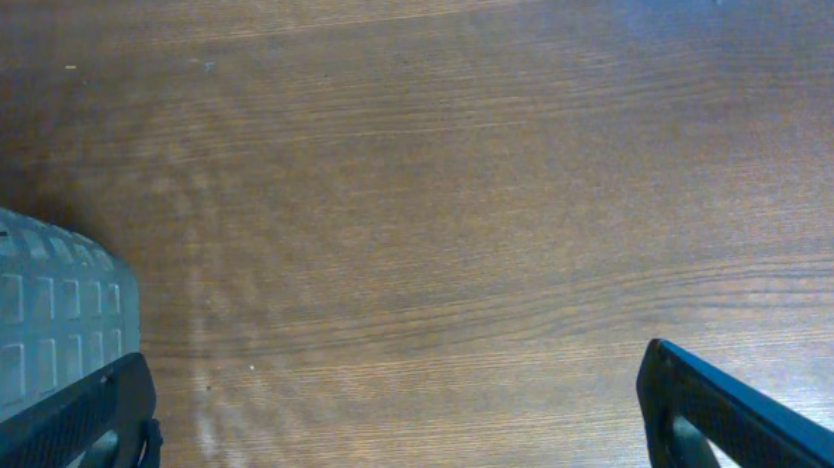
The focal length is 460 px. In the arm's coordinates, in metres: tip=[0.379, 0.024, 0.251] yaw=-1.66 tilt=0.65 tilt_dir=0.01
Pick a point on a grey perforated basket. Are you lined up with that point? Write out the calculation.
Grey perforated basket: pixel (35, 293)
Where the gripper would land if it went straight down: (409, 324)
Gap right in the picture ≈ -0.195 m
Gap up in the picture ≈ 0.019 m
Picture right, in the arm's axes = (cos(yaw), sin(yaw)) = (cos(-1.66), sin(-1.66)) = (-0.089, -0.996)
Picture up, in the arm's axes = (-sin(yaw), cos(yaw)) = (0.996, -0.089)
Move = gap right × picture right + gap up × picture up = -0.195 × (-0.089, -0.996) + 0.019 × (0.996, -0.089) = (0.036, 0.193) m
New position = tip + move = (0.379, 0.024) + (0.036, 0.193) = (0.415, 0.217) m
Distance to move = √(0.036² + 0.193²) = 0.196 m
Lined up (within 0.02 m)? 0.196 ≥ 0.02, so no
